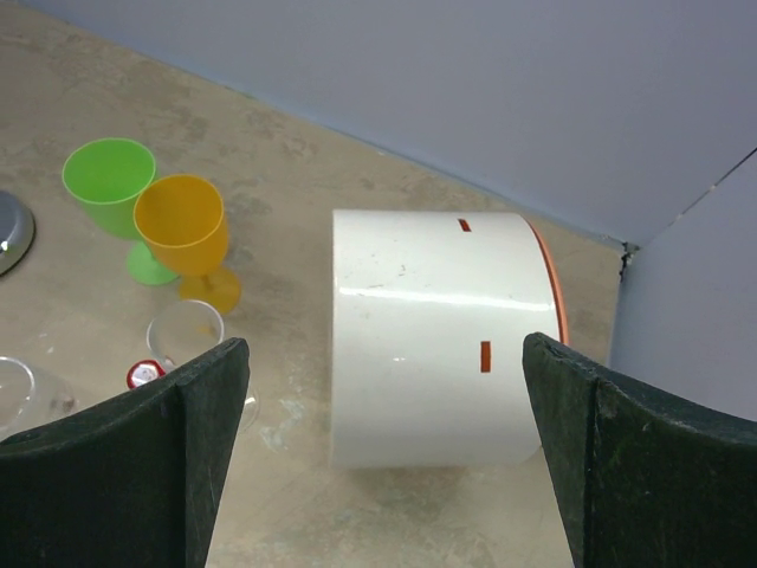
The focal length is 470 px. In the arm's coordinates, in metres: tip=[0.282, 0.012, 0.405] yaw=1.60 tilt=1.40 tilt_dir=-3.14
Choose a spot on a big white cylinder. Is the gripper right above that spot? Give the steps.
Big white cylinder: pixel (440, 292)
Going straight down, the gripper lands at: (342, 457)
Gap right in the picture ≈ 0.062 m
Gap up in the picture ≈ 0.102 m
Picture right, in the arm's axes = (cos(yaw), sin(yaw)) = (cos(1.60), sin(1.60)) = (-0.029, 1.000)
Picture up, in the arm's axes = (-sin(yaw), cos(yaw)) = (-1.000, -0.029)
Move = gap right × picture right + gap up × picture up = 0.062 × (-0.029, 1.000) + 0.102 × (-1.000, -0.029) = (-0.104, 0.059) m
Goal = tip + move = (0.282, 0.012) + (-0.104, 0.059) = (0.178, 0.071) m
Length of the move = √((-0.104)² + 0.059²) = 0.120 m
Lined up (within 0.02 m)? 0.120 ≥ 0.02, so no
